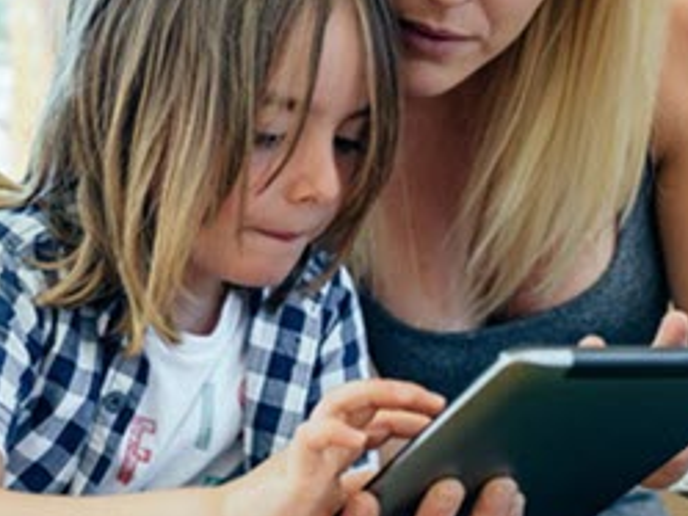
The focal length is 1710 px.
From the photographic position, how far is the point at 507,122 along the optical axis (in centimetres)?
112

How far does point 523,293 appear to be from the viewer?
1.14m

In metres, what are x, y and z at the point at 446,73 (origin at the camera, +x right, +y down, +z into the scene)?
(0.06, -0.11, 1.00)

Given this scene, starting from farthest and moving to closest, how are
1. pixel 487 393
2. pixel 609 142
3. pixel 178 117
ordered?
pixel 609 142 → pixel 178 117 → pixel 487 393

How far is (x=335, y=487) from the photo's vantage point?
72 cm

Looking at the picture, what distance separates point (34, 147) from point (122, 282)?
0.12 m

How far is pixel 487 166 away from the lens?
1125 mm

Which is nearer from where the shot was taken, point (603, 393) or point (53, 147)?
point (603, 393)

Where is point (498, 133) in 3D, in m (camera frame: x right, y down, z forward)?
(0.10, -0.08, 1.12)

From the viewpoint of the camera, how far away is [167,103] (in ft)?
2.82

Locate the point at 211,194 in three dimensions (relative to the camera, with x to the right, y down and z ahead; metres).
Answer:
(-0.07, -0.03, 0.85)

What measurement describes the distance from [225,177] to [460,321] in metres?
0.32

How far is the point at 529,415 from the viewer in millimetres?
707

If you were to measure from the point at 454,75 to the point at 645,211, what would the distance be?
0.75 feet

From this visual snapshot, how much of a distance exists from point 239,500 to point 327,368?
30cm

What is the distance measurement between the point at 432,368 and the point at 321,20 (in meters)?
0.32

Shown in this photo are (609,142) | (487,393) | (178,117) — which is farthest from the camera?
(609,142)

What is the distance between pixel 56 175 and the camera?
92 cm

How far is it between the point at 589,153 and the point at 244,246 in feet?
1.00

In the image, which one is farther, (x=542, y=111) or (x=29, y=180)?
(x=542, y=111)

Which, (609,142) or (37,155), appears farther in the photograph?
(609,142)

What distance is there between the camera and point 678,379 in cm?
73

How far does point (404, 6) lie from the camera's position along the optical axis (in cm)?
98
